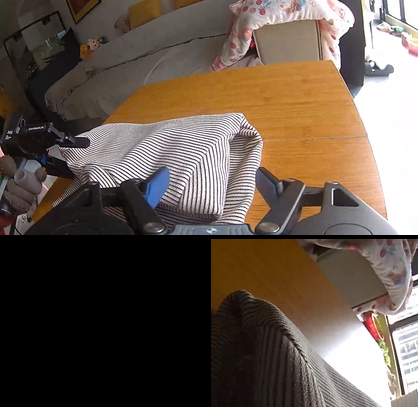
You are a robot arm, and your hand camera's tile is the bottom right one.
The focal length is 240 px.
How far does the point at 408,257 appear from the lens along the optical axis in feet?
2.399

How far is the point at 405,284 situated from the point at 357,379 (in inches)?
18.21

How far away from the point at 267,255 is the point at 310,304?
0.096m

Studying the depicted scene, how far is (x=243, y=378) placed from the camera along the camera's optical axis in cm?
13.7

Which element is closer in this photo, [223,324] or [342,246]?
[223,324]

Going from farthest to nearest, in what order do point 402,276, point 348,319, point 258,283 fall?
point 402,276 > point 348,319 > point 258,283

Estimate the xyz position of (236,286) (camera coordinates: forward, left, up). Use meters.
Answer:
(0.225, 0.074, 0.038)

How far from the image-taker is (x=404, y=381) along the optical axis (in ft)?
8.369

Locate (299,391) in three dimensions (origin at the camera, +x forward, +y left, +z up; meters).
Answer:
(0.099, 0.006, -0.029)

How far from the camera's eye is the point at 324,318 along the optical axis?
1.245ft

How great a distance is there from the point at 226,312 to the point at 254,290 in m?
0.099

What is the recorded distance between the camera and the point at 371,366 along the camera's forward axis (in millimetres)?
511

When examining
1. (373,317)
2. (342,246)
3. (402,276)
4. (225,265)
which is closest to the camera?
(225,265)

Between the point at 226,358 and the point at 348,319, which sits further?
the point at 348,319

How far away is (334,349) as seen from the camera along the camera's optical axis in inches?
14.34

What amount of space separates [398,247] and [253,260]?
1.764ft

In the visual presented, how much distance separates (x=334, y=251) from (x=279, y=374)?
0.632 metres

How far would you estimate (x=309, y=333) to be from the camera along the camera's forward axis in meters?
0.314

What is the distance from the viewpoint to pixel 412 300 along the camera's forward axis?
3.210m

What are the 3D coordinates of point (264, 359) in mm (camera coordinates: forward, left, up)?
(112, 24, -17)

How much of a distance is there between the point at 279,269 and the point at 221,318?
0.179 metres

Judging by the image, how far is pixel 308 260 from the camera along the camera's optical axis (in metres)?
0.424

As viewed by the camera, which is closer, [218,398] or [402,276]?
[218,398]
